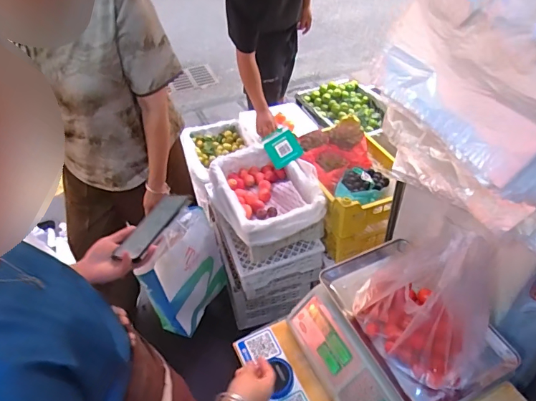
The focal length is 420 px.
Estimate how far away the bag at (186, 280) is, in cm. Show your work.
Opposite edges: (196, 206), (189, 337)
Real size ≈ 43.9 cm
Size in pixels = √((196 - 189)² + (337 - 206)²) = 131 px
Distance from the camera = focal length · real size / size in pixels = 420 · 43.9 / 131 = 140.7 cm
